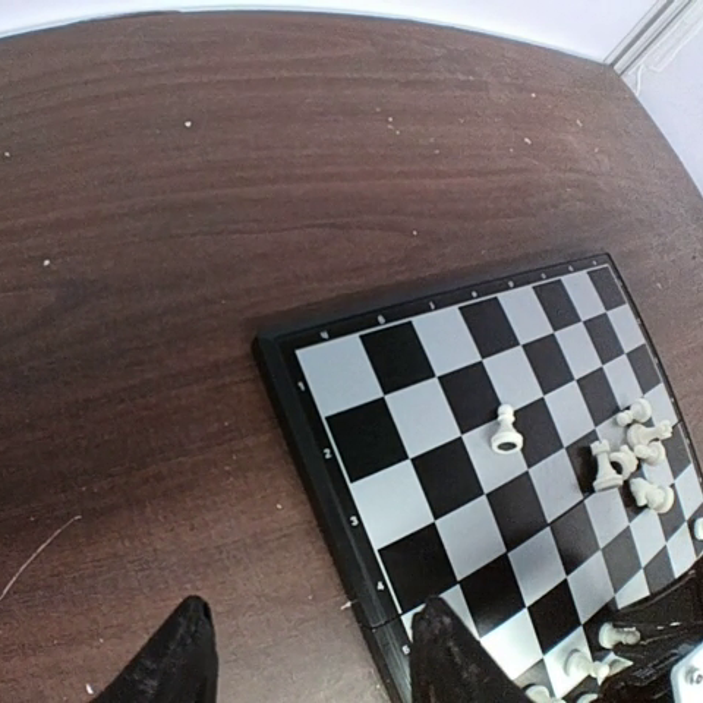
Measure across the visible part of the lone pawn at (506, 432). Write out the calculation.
Actual size ~ 2.5 cm
Edge pixels: (506, 404), (506, 453)
Size in pixels = 453 - 404 = 49 px
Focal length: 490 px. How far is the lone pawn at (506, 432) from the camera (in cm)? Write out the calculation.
Depth = focal length * actual size / size in pixels = 490 * 2.5 / 49 = 25.0 cm
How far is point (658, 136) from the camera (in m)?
0.48
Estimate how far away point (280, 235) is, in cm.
26.2
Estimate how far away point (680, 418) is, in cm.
29.1
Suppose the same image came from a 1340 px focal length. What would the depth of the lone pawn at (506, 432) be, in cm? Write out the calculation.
Depth = focal length * actual size / size in pixels = 1340 * 2.5 / 49 = 68.4 cm
